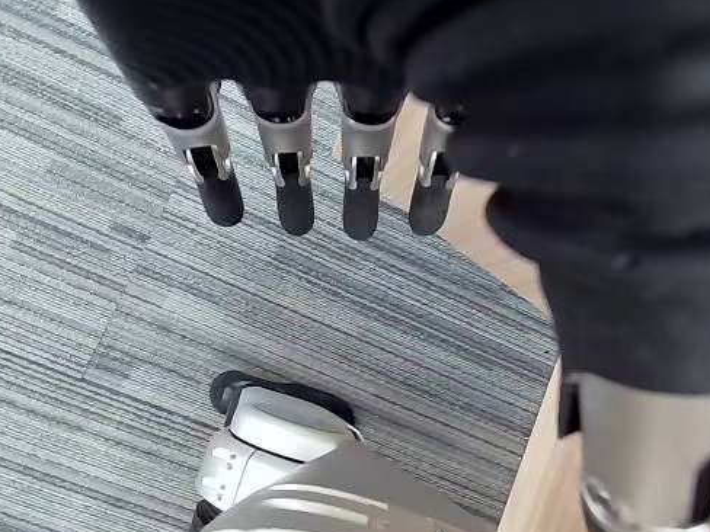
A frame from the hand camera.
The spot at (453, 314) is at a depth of 63.2 cm.
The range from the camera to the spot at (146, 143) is 58.8 cm.
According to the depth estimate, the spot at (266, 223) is 60.1 cm from the camera.
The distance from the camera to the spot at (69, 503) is 49.6 cm.
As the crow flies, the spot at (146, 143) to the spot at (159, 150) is 1.9 cm.
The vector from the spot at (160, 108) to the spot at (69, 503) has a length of 58.5 cm.
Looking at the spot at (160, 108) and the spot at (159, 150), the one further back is the spot at (159, 150).
